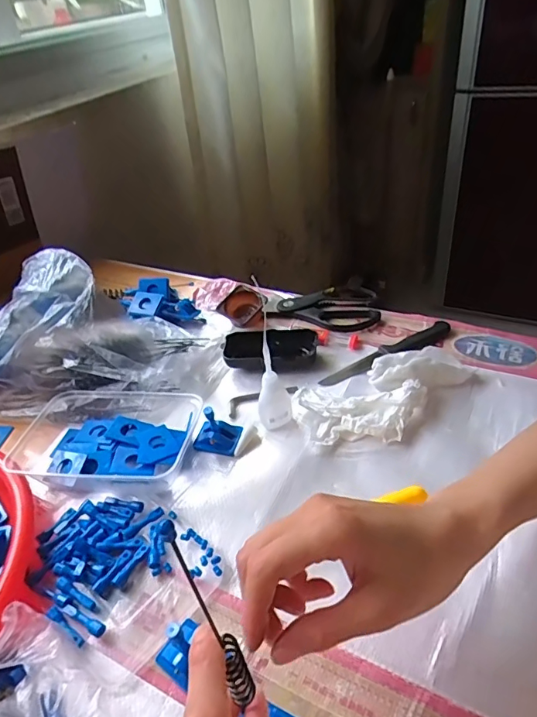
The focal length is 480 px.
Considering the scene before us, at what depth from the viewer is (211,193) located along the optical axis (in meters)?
1.178

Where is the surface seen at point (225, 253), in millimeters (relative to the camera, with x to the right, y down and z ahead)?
(-120, -294, 1340)

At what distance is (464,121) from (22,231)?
147.2 cm

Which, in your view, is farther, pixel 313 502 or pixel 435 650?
pixel 435 650

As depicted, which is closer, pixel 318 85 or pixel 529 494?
pixel 529 494

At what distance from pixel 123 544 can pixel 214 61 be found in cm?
98.8

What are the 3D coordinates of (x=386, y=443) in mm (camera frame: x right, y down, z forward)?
(112, 80, 453)

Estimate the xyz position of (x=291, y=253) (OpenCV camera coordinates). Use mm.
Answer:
(75, -344, 1570)

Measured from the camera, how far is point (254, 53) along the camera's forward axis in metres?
1.148

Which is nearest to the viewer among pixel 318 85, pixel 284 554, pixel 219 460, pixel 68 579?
pixel 284 554

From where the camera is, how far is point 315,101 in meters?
1.434

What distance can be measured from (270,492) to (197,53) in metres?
0.953

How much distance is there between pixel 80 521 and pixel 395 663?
0.895ft

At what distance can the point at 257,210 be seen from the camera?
1.308 m

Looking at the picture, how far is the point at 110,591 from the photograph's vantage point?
37.2 centimetres

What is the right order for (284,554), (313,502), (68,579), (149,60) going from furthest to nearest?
(149,60) → (68,579) → (313,502) → (284,554)

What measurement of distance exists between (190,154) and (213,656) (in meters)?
1.101

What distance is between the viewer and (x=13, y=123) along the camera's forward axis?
0.792 m

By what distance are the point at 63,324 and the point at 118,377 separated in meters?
0.078

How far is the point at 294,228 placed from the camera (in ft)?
5.204

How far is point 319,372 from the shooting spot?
1.804 ft

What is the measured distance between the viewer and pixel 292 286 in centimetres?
152.4

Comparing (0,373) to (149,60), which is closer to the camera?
(0,373)
